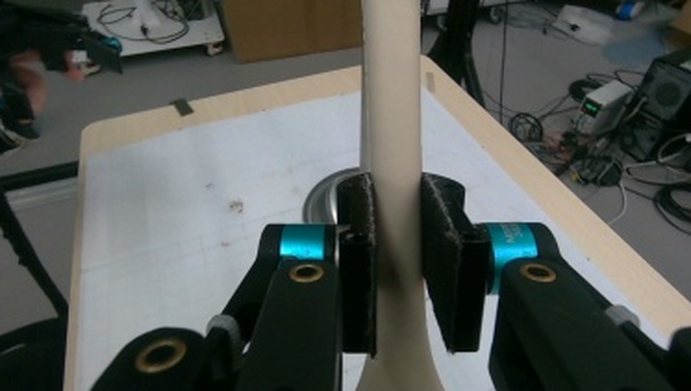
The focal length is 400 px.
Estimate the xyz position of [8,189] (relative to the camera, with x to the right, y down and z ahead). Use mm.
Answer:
(-1111, -18, 1346)

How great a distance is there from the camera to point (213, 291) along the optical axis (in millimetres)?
404

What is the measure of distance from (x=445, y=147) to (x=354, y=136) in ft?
0.418

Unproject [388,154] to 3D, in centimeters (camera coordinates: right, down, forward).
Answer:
(1.0, -1.0, 9.7)

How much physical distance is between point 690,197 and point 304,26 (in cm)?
171.4

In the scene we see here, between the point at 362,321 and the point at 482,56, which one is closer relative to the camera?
the point at 362,321

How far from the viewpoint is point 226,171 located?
52.2 cm

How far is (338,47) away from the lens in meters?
2.045

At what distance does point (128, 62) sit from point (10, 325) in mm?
1348

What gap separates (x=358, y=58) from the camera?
1.999m

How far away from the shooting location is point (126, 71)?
1.896 metres

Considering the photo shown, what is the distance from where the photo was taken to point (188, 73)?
1.880 m

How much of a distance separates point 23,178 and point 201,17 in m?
1.181

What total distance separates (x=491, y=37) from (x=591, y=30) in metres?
0.579

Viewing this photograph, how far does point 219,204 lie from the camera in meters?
0.484

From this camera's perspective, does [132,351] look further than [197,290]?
No

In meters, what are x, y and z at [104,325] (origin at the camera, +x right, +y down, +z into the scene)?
(-0.226, 0.122, 0.382)

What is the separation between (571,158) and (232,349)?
1660 mm

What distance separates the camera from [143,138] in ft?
1.944

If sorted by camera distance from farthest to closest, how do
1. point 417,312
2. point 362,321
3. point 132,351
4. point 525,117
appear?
point 525,117 → point 417,312 → point 362,321 → point 132,351

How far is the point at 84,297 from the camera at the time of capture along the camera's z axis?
401mm

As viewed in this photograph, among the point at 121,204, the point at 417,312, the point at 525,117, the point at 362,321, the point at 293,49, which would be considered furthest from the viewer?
the point at 293,49
